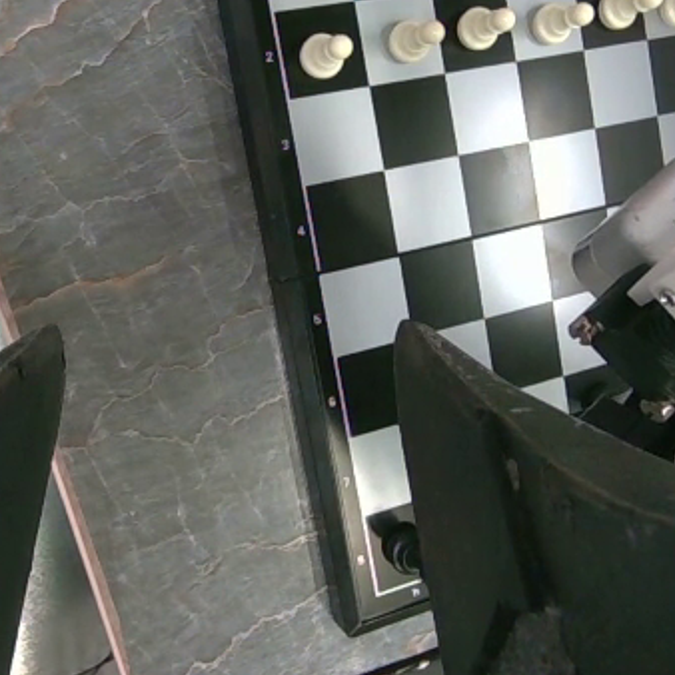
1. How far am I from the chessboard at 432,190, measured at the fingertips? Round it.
My estimate: 17 cm.
